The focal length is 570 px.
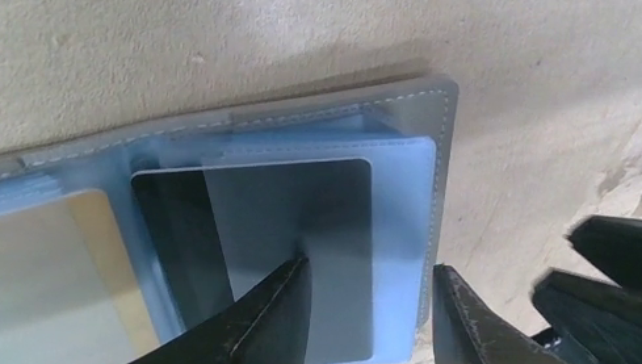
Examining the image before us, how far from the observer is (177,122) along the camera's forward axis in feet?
0.434

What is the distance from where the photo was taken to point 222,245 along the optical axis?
0.144 metres

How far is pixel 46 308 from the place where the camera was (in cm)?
14.0

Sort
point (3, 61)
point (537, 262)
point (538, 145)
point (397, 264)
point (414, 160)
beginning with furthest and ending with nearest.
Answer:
point (537, 262) > point (538, 145) > point (397, 264) > point (414, 160) > point (3, 61)

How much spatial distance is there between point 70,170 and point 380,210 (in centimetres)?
7.0

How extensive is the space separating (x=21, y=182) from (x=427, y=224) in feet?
0.302

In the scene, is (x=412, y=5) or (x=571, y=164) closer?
(x=412, y=5)

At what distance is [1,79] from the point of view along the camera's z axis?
11.6 centimetres

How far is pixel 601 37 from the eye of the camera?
0.578 feet

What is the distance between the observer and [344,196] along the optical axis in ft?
0.455

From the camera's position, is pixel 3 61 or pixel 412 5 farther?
pixel 412 5

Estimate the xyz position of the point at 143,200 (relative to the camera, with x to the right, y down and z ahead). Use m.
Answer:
(-0.039, 0.004, 0.133)

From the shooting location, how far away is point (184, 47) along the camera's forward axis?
125 mm

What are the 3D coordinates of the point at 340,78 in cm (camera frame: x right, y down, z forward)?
(0.5, -2.7, 14.6)

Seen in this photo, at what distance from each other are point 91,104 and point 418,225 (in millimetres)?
81

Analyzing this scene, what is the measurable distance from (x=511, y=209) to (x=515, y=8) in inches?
3.43

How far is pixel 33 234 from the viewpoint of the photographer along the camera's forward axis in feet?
0.417

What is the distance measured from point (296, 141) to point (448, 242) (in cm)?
9.9

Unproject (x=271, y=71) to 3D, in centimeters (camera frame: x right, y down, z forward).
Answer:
(-1.1, -2.6, 13.7)

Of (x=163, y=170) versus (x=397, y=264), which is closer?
(x=163, y=170)

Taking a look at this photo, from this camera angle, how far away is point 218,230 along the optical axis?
0.141 meters

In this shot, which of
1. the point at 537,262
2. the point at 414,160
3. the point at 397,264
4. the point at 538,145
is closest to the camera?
the point at 414,160
